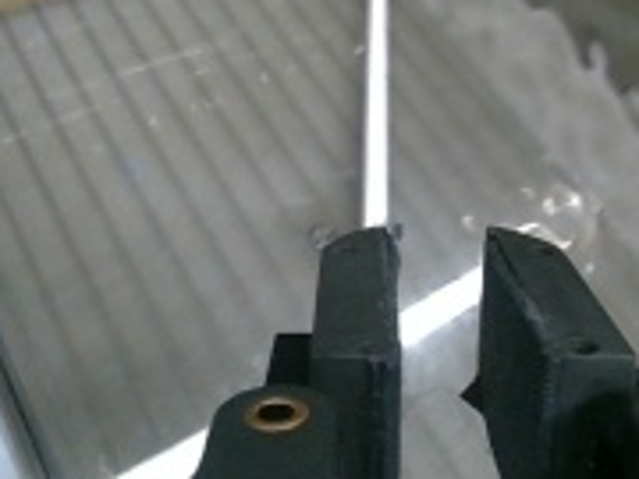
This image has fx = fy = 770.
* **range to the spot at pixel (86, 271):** 19.7 centimeters.
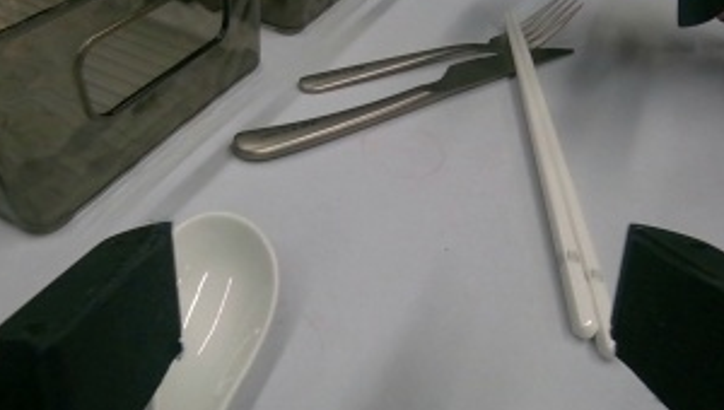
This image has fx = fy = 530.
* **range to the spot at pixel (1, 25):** 28.0 centimeters.
